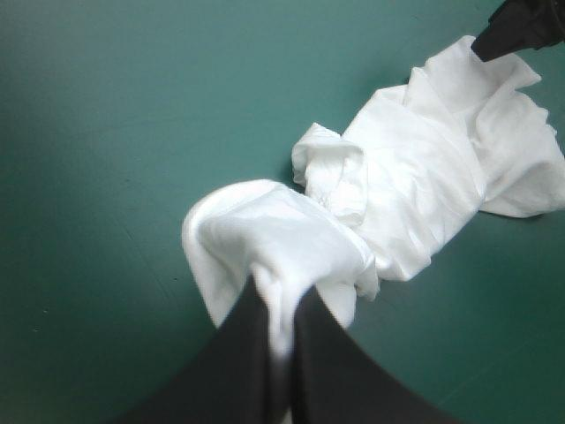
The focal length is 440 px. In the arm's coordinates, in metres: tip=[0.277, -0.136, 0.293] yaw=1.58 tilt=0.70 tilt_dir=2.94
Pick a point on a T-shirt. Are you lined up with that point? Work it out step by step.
T-shirt: pixel (415, 177)
Going straight down, the gripper lands at: (234, 324)
Gap right in the picture: about 0.137 m
Gap up in the picture: about 0.106 m
Picture right, in the arm's axes = (cos(yaw), sin(yaw)) = (cos(1.58), sin(1.58)) = (-0.009, 1.000)
Picture up, in the arm's axes = (-sin(yaw), cos(yaw)) = (-1.000, -0.009)
Move = gap right * picture right + gap up * picture up = 0.137 * (-0.009, 1.000) + 0.106 * (-1.000, -0.009) = (-0.107, 0.136) m
Target = tip + move = (0.277, -0.136) + (-0.107, 0.136) = (0.170, 0.000) m
Distance to move = sqrt((-0.107)^2 + 0.136^2) = 0.173 m
Lined up (within 0.02 m)? 0.173 >= 0.02, so no
